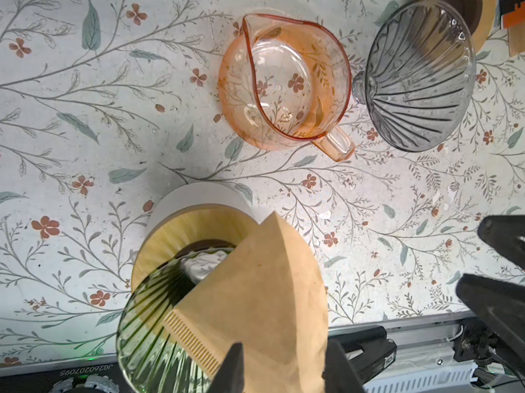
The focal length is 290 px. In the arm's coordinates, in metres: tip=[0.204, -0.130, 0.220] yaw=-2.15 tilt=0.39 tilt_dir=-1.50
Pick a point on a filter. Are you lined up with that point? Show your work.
Filter: pixel (263, 293)
Spot straight below the gripper: (253, 294)
Gap right in the picture: about 0.004 m
Gap up in the picture: about 0.001 m
Picture right, in the arm's axes = (cos(yaw), sin(yaw)) = (cos(-2.15), sin(-2.15)) = (-0.547, -0.837)
Picture up, in the arm's axes = (-sin(yaw), cos(yaw)) = (0.837, -0.547)
Move = gap right * picture right + gap up * picture up = 0.004 * (-0.547, -0.837) + 0.001 * (0.837, -0.547) = (-0.001, -0.004) m
Goal = tip + move = (0.204, -0.130) + (-0.001, -0.004) = (0.203, -0.134) m
Length of the move = sqrt((-0.001)^2 + (-0.004)^2) = 0.004 m
Lined up (within 0.02 m)? 0.004 < 0.02, so yes
